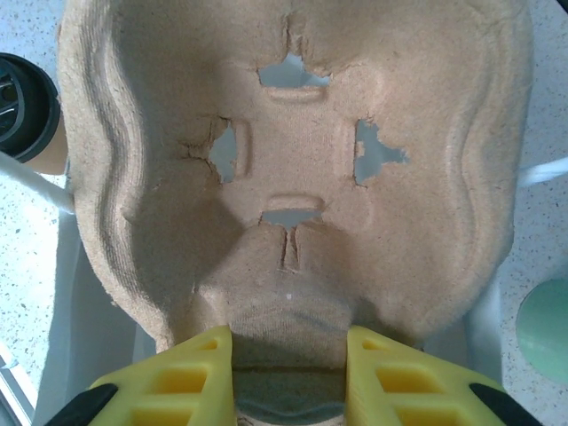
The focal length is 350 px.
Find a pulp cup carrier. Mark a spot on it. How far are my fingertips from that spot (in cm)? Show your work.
Where the fingertips would meet: at (290, 345), depth ≈ 9.3 cm
Pulp cup carrier: at (293, 169), depth ≈ 10.3 cm
Ahead = object depth − fingertip depth = 10.3 − 9.3 = 1.0 cm
Right of the fingertips ≈ 0.1 cm
Down from the fingertips ≈ -4.8 cm
Distance = √(ahead² + right² + down²) = √(1.0² + 0.1² + (-4.8)²) = 4.9 cm
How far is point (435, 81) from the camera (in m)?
0.083
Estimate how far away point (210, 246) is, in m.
0.097
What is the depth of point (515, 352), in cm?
35.5
